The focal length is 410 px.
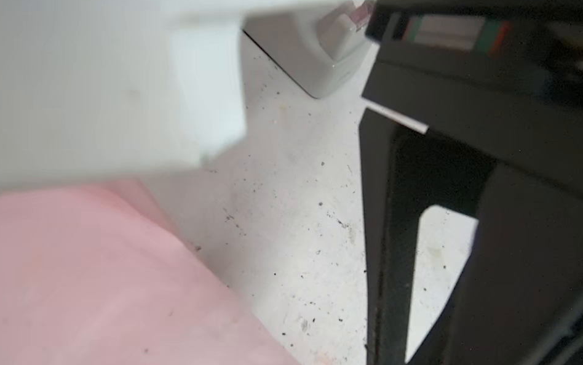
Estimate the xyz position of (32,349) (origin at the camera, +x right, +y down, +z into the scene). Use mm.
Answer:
(-51, 31, 85)

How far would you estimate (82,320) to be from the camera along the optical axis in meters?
0.090

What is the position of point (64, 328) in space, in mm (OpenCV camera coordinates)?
(-47, 29, 89)

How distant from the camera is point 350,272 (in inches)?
8.10

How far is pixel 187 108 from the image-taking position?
4.5 cm

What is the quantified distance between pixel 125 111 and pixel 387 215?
6.4 cm

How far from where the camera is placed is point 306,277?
0.196 meters

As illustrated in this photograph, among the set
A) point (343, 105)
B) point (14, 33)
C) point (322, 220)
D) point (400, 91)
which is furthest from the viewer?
point (343, 105)

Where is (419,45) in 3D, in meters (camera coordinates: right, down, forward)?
(0.026, -0.026, 0.085)

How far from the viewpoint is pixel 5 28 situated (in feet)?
0.129

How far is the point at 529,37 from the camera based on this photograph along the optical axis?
0.060 metres

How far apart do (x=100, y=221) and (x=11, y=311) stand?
24 mm

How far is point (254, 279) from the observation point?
188mm

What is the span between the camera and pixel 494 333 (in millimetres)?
63

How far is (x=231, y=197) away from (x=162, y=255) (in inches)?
3.89

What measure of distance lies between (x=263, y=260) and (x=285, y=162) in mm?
52

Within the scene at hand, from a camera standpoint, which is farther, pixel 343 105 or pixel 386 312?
pixel 343 105

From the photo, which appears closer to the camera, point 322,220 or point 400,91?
point 400,91

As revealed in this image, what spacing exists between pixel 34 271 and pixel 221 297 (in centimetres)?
4.0

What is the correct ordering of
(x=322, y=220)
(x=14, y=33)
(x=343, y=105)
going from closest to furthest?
(x=14, y=33) → (x=322, y=220) → (x=343, y=105)

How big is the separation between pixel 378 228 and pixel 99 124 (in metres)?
0.068

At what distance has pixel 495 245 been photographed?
0.061 m

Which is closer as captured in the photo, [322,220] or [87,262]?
[87,262]
